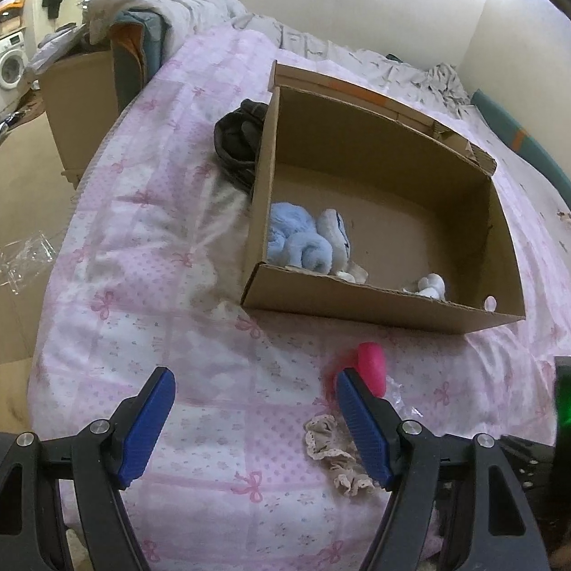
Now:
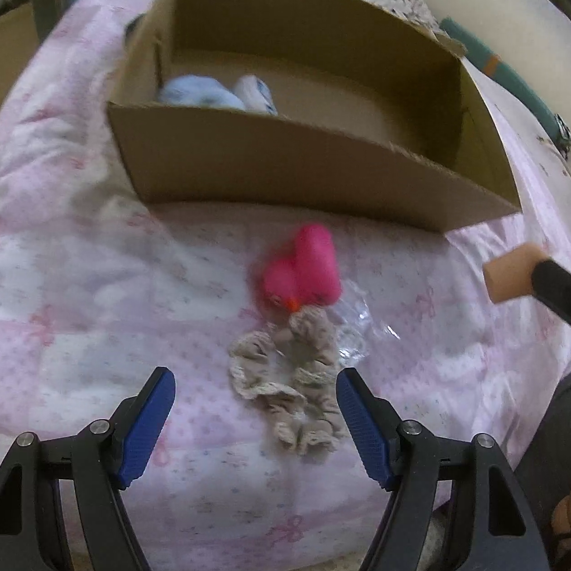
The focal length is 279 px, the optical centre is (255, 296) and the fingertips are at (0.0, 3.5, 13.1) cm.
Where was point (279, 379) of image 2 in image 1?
[338, 447]
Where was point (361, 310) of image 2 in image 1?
[396, 398]
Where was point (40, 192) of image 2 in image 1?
[157, 283]
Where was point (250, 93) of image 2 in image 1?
[333, 231]
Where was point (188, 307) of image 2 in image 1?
[279, 394]
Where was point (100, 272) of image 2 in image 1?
[216, 363]
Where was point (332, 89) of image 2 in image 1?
[386, 209]
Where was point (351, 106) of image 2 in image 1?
[400, 226]
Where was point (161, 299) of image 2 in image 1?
[260, 388]
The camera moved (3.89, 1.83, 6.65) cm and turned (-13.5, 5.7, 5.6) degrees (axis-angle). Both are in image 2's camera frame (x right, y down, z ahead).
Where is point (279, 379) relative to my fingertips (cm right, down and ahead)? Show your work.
Same point in image 1: (338, 447)
Lens distortion: too large to triangulate
Depth ~ 14.2 cm
Right of the camera ~ 1.3 cm
Down from the camera ~ 4.4 cm
From the fingertips = (right, down, depth) - fingertips = (1.3, 4.4, 14.2) - (0.0, 3.5, 13.1) = (1.3, 0.9, 1.1) cm
Between the fingers? maybe
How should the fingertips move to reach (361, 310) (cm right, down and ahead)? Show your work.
Same point in image 1: (396, 398)
Lens distortion: too large to triangulate
Depth ~ 17.0 cm
Right of the camera ~ 6.8 cm
Down from the camera ~ 0.9 cm
From the fingertips = (right, down, depth) - fingertips = (6.8, 0.9, 17.0) - (0.0, 3.5, 13.1) = (6.8, -2.6, 3.9) cm
Between the fingers? no
